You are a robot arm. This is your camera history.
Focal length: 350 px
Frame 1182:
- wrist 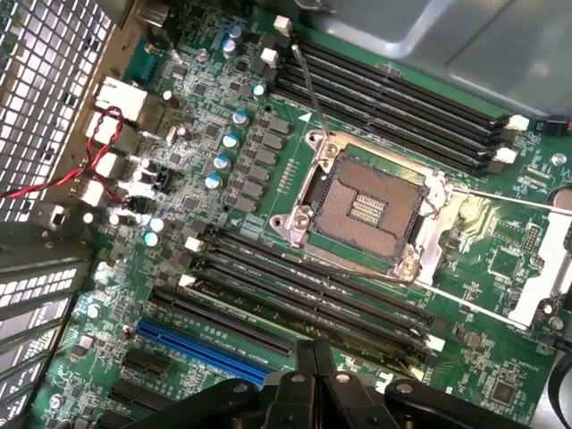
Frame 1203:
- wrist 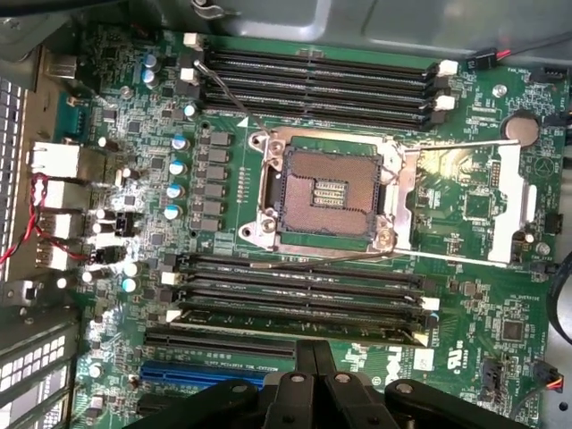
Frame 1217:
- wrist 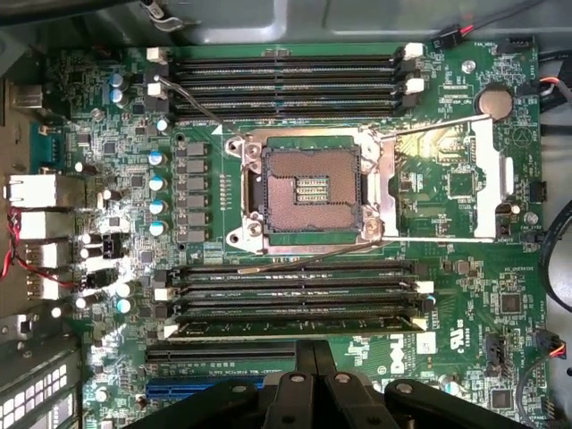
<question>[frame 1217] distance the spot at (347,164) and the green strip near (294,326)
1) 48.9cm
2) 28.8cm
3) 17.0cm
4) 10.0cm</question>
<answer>4) 10.0cm</answer>
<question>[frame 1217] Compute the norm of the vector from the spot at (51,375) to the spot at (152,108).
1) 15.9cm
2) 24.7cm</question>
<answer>1) 15.9cm</answer>
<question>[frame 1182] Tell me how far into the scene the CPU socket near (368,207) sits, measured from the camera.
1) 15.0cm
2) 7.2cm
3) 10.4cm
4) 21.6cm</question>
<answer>4) 21.6cm</answer>
